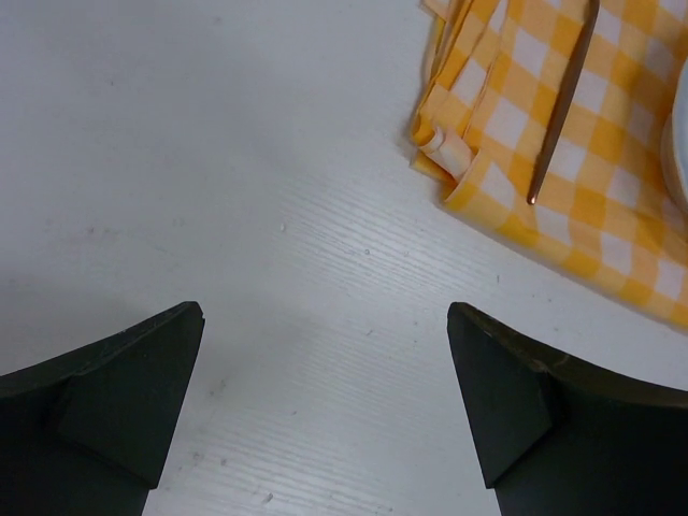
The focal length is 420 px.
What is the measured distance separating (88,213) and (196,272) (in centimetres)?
5.5

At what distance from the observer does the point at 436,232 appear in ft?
0.821

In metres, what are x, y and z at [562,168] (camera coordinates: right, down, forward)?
(0.141, -0.062, 0.272)

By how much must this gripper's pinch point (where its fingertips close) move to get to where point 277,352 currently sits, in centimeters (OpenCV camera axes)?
(-3.0, 3.0, 6.9)

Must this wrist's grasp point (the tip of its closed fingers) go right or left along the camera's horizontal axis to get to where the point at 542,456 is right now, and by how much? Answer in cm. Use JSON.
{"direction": "right", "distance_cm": 4.5}

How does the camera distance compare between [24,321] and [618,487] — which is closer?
[618,487]

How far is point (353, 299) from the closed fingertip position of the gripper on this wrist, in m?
0.084

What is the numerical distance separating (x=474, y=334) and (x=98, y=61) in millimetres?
206

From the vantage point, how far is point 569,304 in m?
0.282

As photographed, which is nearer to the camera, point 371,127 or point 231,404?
point 231,404

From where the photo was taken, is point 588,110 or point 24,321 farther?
point 588,110

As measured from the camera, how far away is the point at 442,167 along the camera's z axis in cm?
23.9

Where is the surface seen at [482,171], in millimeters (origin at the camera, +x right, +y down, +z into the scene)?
(77, -52, 238)

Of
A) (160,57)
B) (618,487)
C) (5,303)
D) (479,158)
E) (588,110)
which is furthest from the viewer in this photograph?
(588,110)

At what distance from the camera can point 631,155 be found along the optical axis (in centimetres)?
28.8

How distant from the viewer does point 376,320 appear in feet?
0.777

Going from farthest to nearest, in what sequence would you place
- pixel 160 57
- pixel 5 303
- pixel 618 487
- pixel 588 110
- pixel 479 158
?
pixel 588 110
pixel 479 158
pixel 160 57
pixel 5 303
pixel 618 487

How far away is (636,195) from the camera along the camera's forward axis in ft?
0.951

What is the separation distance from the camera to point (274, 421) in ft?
0.714

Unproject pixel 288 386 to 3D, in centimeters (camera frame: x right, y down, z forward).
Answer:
(-3.1, 6.4, 22.0)

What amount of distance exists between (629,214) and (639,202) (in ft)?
0.047

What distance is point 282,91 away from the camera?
22.3cm

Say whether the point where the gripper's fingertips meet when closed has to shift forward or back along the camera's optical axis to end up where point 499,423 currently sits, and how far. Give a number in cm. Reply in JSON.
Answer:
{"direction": "back", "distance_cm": 4.5}

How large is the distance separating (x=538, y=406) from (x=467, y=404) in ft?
0.159

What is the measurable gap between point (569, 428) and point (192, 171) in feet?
0.630

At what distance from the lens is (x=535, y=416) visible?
85 millimetres

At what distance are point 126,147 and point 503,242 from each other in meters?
0.218
